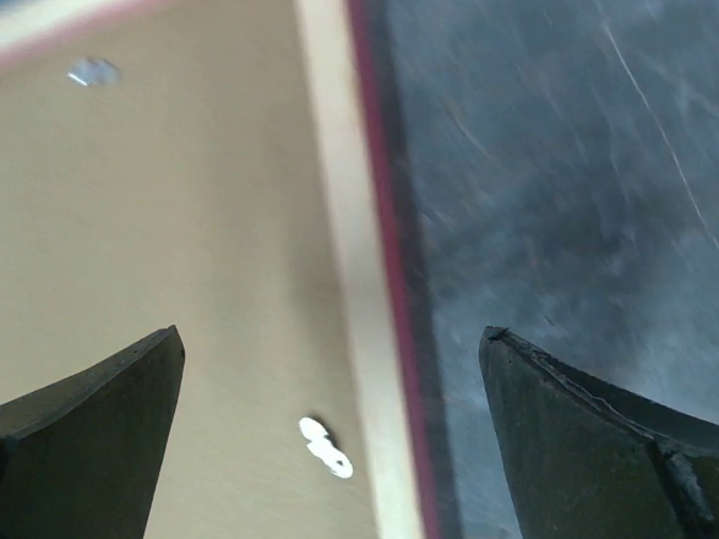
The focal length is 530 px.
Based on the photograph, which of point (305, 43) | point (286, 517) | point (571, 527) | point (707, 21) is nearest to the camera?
point (571, 527)

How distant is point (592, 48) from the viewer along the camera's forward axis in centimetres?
15.7

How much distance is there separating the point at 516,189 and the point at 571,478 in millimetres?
96

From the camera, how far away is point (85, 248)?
0.227 metres

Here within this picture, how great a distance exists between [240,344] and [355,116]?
96 millimetres

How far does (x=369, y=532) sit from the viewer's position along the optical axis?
7.63 inches

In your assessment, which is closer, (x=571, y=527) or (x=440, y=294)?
(x=571, y=527)

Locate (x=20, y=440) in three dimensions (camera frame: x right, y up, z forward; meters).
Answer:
(-0.048, -0.024, 0.071)

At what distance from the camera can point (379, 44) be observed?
0.177 metres

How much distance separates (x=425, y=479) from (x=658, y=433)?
0.120 meters

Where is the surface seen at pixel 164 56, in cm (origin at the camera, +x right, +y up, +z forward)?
(-7.6, 8.3, 20.5)

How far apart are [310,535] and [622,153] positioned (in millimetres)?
173

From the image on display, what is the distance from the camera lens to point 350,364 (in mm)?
190

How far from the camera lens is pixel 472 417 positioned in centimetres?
17.8

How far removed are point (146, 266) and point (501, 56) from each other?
0.156m

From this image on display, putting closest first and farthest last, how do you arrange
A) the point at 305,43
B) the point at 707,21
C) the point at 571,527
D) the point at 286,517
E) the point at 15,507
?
the point at 15,507, the point at 571,527, the point at 707,21, the point at 305,43, the point at 286,517

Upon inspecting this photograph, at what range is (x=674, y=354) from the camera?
0.157 m

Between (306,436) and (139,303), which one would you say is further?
(139,303)

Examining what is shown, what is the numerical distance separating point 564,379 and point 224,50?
0.164 m

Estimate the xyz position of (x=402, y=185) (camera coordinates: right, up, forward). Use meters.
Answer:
(0.014, 0.028, 0.179)

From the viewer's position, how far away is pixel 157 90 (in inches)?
8.16

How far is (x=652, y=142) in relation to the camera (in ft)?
0.506
